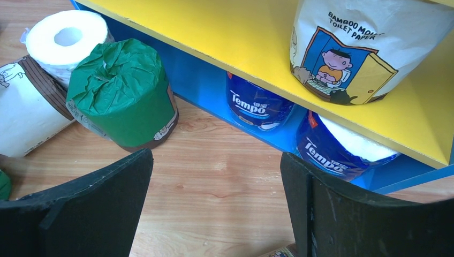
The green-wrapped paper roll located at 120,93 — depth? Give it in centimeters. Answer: 26.3 cm.
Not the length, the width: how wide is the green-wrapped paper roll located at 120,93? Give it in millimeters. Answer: 147 mm.
